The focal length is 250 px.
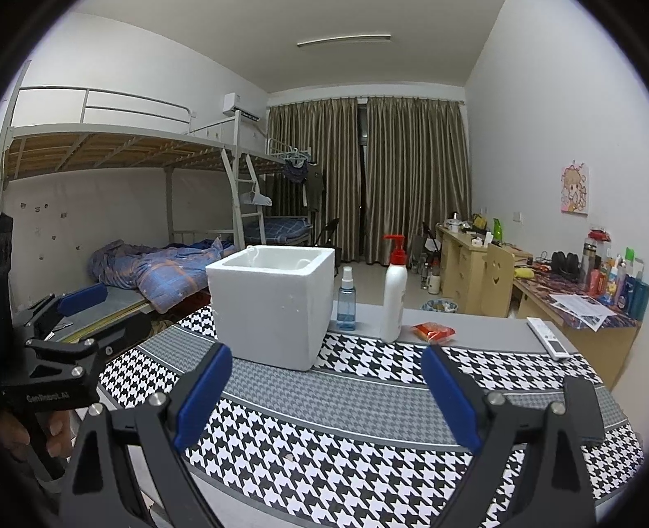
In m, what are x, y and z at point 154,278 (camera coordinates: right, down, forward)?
(-0.998, 0.075, 1.234)

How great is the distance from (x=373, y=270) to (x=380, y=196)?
1.14m

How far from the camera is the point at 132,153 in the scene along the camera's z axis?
141.6 centimetres

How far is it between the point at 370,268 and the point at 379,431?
3522 mm

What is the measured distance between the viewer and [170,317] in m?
1.62

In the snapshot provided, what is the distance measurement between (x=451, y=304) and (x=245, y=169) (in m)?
2.89

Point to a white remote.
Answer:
(547,337)

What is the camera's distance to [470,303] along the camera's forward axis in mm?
1676

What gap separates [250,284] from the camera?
0.35 meters

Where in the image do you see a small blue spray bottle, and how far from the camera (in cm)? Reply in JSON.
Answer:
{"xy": [346, 298], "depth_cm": 48.9}

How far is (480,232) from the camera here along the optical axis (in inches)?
98.55

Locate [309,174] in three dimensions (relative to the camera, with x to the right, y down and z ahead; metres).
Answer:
(-0.222, -1.311, 3.524)

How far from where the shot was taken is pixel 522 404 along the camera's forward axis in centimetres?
24.0

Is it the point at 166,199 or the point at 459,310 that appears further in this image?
the point at 166,199

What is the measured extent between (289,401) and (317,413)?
44 mm

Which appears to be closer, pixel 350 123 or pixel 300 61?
pixel 300 61

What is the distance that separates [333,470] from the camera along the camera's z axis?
0.20 meters

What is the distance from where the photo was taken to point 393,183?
3.60 m
